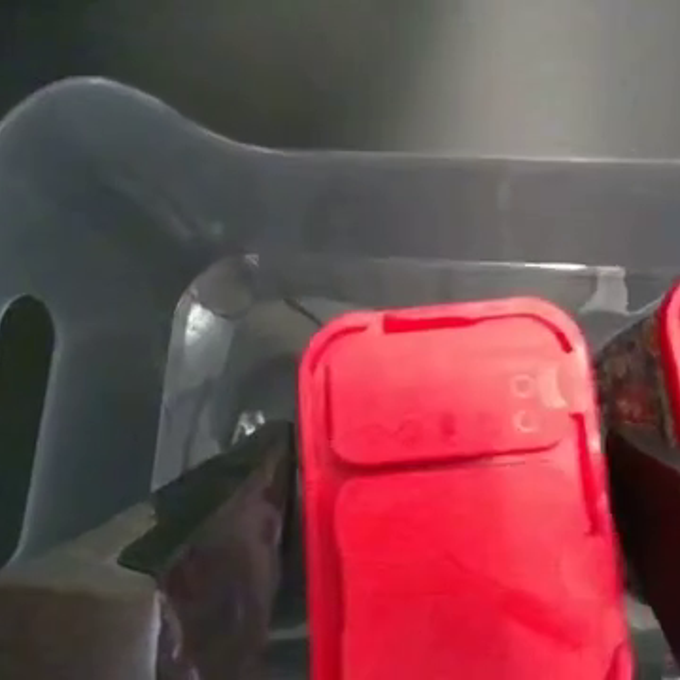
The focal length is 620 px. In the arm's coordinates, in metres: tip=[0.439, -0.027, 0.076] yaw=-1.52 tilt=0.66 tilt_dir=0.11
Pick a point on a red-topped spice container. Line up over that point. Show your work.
Red-topped spice container: at (458, 471)
Where the gripper would land: (454, 450)
Offset right in the picture ≈ 0.000 m
Offset up in the picture ≈ -0.006 m
Picture right, in the arm's axes = (cos(yaw), sin(yaw)) = (cos(-1.52), sin(-1.52)) = (0.051, -0.999)
Picture up, in the arm's axes = (-sin(yaw), cos(yaw)) = (0.999, 0.051)
Move = offset right × picture right + offset up × picture up = 0.000 × (0.051, -0.999) + (-0.006) × (0.999, 0.051) = (-0.006, 0.000) m
Target = tip + move = (0.439, -0.027) + (-0.006, 0.000) = (0.433, -0.027) m
Distance to move = √((-0.006)² + 0.000²) = 0.006 m
Lined up before moving (within 0.02 m)? 0.006 < 0.02, so yes
